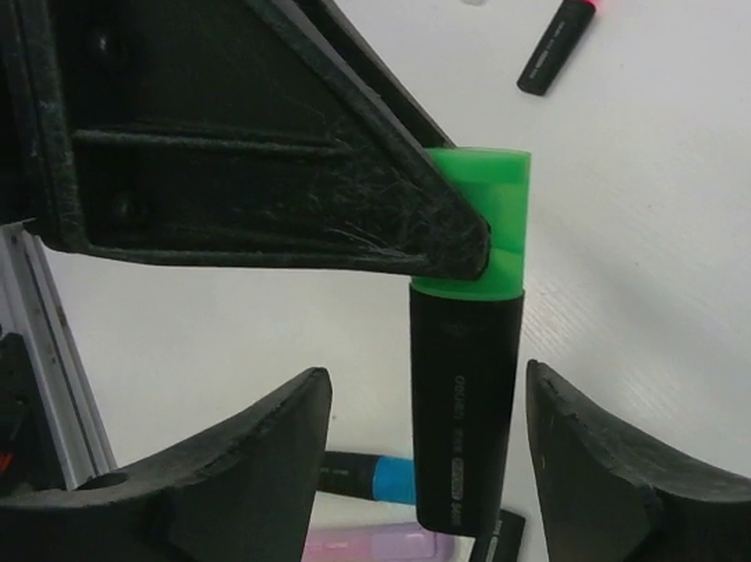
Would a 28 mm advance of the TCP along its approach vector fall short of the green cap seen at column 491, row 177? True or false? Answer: False.
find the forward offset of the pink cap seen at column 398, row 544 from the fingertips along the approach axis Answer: Looks like 0.014 m.
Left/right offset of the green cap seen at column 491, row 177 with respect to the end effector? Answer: That's 0.015 m right.
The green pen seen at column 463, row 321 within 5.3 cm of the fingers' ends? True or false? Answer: True.
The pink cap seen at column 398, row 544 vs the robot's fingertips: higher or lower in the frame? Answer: The pink cap seen at column 398, row 544 is lower in the frame.
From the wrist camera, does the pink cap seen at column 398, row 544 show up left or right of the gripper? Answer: My answer: left.
